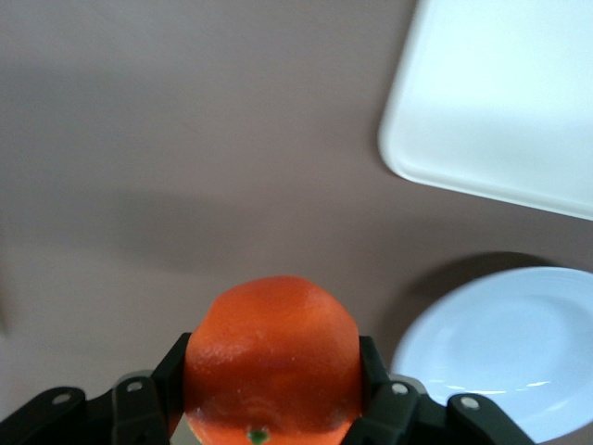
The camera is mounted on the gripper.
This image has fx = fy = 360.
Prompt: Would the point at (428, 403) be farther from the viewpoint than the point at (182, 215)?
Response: No.

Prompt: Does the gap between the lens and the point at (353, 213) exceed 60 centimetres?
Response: No.

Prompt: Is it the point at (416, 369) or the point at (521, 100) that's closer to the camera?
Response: Pretty sure it's the point at (521, 100).

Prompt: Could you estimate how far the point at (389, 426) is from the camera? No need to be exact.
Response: 9 centimetres from the camera.

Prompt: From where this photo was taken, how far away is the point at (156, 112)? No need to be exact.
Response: 28 centimetres, roughly.

